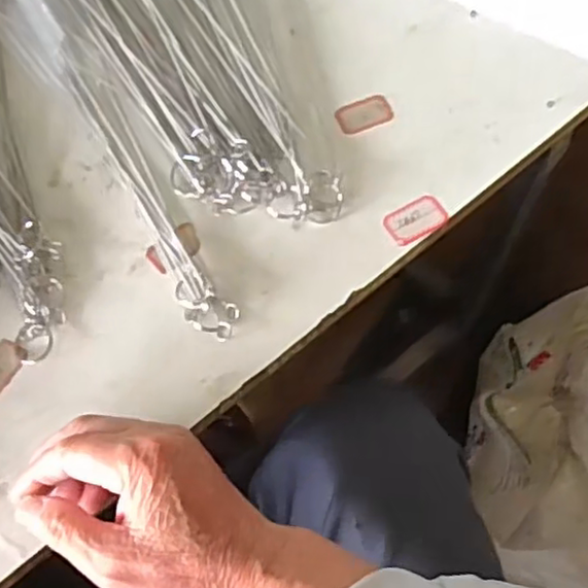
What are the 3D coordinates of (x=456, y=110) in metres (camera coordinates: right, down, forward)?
(0.105, -0.113, 0.500)

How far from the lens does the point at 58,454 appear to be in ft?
1.036

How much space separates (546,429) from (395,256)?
336 mm

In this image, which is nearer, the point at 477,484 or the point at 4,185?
the point at 4,185

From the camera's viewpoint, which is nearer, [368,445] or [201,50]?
[368,445]

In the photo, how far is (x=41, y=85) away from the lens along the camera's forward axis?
0.500 m

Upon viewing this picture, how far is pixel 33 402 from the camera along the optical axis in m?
0.392

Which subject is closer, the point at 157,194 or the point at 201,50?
the point at 157,194

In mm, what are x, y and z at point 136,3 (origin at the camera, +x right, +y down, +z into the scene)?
(-109, -188, 518)

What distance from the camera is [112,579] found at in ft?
0.946

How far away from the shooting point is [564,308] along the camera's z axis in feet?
2.506

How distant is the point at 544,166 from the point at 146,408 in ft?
1.679

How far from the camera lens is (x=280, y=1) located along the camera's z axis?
21.32 inches

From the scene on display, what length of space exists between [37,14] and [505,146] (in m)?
0.324

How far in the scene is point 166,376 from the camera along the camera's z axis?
399 mm

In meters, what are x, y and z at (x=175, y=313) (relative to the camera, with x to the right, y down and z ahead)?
(-0.072, 0.015, 0.419)

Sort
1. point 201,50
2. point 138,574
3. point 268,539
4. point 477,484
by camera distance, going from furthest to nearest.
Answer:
1. point 477,484
2. point 201,50
3. point 268,539
4. point 138,574

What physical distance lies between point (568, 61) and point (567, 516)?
1.204 feet

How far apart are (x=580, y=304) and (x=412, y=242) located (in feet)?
1.210

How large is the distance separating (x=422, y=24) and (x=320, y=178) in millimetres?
153

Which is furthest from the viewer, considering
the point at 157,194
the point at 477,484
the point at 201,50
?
the point at 477,484

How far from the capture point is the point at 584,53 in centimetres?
51.6

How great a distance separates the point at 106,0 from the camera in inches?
20.30
